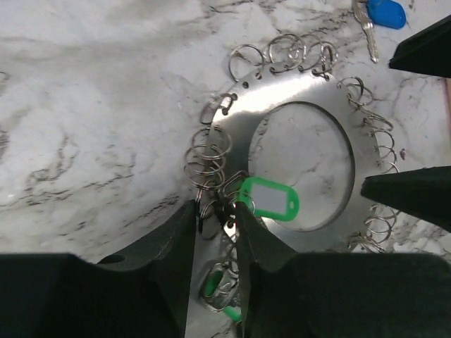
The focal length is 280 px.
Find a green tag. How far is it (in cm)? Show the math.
Pixel: (268, 199)
Edges: (263, 217), (274, 182)
Size in the image = √((274 − 263)² + (217 − 182)²) = 37 px
Real size ≈ 2.3 cm
Distance = focal length × real size / size in the image = 280 × 2.3 / 37 = 17.4 cm
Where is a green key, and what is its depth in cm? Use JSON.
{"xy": [212, 287], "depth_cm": 15.4}
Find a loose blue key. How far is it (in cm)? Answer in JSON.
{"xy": [387, 13], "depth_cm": 22.6}
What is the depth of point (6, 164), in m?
0.12
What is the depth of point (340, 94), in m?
0.20
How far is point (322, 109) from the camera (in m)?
0.20
